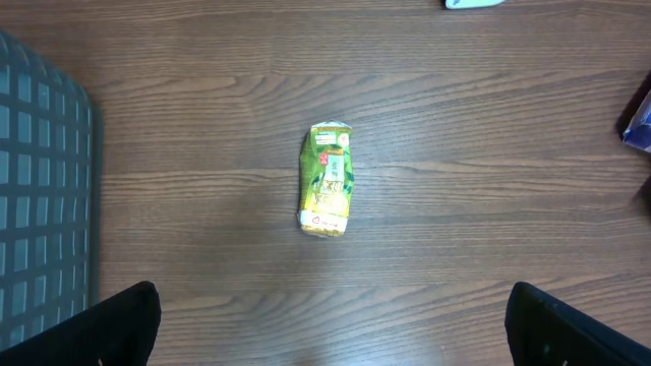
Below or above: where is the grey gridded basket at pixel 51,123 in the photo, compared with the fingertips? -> In the photo, the grey gridded basket at pixel 51,123 is above the fingertips.
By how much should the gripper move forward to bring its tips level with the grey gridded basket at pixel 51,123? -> That'd be 25.0 cm.
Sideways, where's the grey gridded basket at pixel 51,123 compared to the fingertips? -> Best guess: 27.6 cm left.
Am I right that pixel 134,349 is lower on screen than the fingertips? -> Yes.
